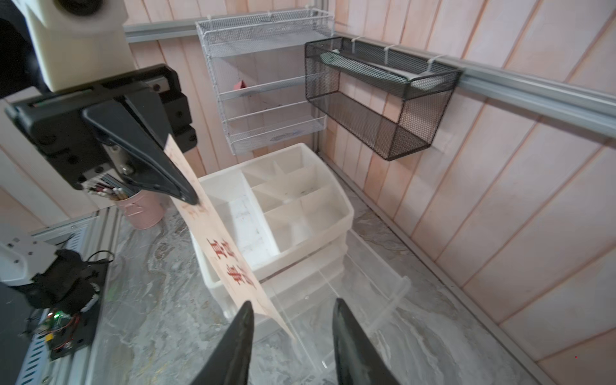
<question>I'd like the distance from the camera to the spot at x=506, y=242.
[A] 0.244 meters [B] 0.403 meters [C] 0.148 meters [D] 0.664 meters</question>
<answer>B</answer>
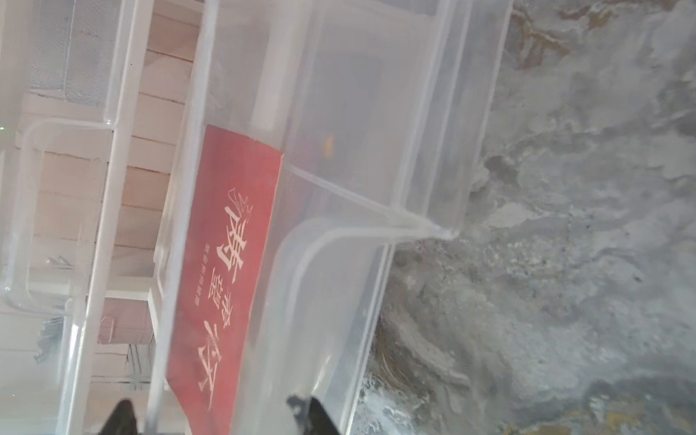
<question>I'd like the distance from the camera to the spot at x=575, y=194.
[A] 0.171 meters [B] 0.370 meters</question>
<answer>A</answer>
